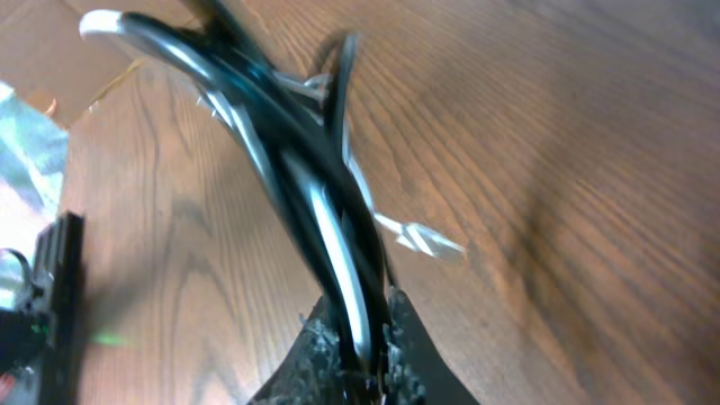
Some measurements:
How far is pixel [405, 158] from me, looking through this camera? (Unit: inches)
12.4 inches
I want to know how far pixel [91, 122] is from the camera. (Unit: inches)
28.3 inches
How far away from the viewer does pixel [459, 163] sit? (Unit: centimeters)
28.9 centimeters
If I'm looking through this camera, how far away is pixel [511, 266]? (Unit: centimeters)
23.3 centimeters
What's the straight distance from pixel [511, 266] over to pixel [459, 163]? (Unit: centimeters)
9.2 centimeters
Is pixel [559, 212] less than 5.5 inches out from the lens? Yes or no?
No
